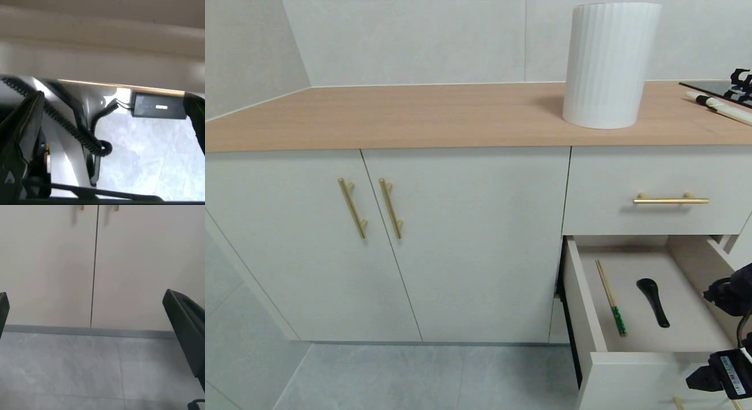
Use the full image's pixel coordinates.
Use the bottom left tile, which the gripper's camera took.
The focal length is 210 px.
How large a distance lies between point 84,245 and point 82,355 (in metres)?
0.463

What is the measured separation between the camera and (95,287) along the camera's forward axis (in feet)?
2.189

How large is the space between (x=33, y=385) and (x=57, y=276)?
41.7 cm

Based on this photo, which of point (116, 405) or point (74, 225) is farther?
point (116, 405)

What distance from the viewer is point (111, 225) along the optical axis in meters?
0.528

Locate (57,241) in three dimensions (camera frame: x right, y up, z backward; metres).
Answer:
(-0.122, 0.176, -0.546)

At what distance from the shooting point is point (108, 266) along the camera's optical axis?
0.614m

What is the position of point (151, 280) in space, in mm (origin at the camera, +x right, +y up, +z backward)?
(143, 81, -661)

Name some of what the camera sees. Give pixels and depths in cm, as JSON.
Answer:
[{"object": "cupboard doors", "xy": [27, 260], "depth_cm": 57.8}]

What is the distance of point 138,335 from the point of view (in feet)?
3.027

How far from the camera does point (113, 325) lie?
2.651ft

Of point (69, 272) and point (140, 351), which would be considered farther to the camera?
point (140, 351)

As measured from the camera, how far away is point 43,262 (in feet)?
1.933

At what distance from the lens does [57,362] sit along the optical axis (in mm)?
813

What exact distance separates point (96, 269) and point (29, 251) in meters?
0.198

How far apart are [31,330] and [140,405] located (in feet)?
1.697

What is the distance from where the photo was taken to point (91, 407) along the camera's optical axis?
0.719m

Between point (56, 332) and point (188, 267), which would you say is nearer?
point (188, 267)
